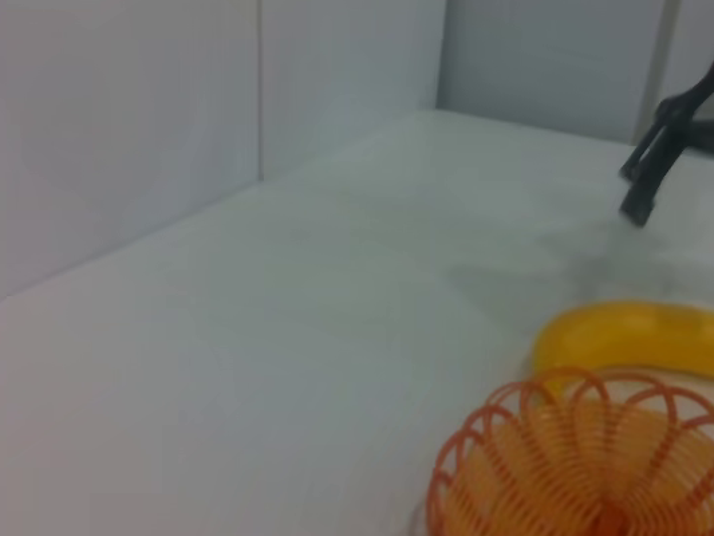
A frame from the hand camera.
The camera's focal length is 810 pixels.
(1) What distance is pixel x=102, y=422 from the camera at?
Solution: about 41.2 centimeters
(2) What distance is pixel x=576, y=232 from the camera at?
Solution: about 65.9 centimeters
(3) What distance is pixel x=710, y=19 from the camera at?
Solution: about 83.4 centimeters
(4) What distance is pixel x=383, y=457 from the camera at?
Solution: about 39.8 centimeters
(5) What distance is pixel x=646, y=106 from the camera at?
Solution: about 89.3 centimeters
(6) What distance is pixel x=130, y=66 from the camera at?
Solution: about 55.5 centimeters
